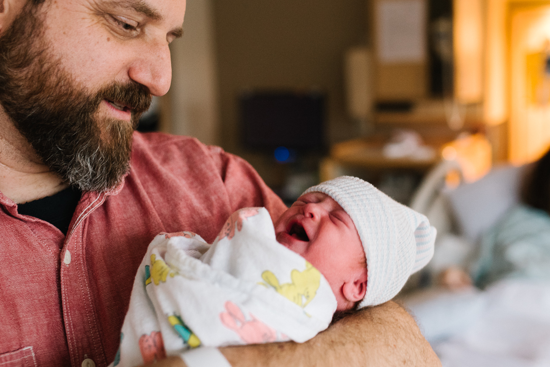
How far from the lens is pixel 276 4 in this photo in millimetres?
4771

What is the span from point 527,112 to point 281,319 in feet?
11.7

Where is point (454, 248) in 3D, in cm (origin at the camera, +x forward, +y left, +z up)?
(296, -88, -32)

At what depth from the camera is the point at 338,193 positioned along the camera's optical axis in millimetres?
1033

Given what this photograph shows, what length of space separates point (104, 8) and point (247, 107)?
3.69 metres

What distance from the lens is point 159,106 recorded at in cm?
494

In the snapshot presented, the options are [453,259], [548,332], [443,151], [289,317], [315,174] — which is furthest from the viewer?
[315,174]

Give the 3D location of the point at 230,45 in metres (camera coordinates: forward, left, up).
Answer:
(5.12, 0.37, 1.15)

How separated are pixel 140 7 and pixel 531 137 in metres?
3.50

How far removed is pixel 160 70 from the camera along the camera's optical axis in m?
1.05

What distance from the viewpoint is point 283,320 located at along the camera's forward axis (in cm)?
84

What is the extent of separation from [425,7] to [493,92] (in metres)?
0.69

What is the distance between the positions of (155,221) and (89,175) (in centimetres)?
15

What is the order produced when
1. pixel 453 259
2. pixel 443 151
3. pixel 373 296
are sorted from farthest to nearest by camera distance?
pixel 443 151 > pixel 453 259 > pixel 373 296

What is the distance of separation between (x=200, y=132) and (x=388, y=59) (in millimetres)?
1931

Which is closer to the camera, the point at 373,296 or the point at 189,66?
the point at 373,296

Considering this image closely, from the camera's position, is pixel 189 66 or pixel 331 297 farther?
pixel 189 66

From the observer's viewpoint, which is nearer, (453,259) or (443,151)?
(453,259)

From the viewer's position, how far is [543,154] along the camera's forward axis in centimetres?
296

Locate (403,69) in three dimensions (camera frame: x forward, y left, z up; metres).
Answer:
(3.85, -0.81, 0.72)

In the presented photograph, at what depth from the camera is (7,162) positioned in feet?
3.42

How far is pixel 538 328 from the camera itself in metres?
2.18

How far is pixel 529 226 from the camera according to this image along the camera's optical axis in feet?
9.42
